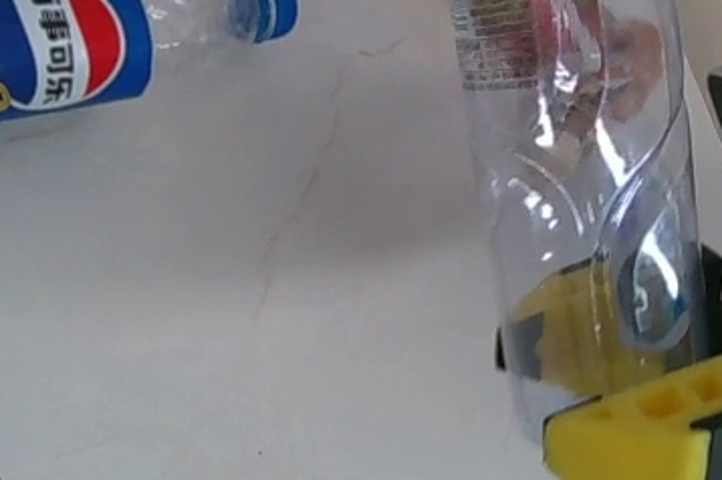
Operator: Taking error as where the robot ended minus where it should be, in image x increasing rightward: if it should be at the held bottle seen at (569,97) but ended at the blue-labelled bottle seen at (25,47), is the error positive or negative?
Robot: negative
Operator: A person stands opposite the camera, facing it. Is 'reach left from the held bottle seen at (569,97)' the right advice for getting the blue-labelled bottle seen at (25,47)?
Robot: no
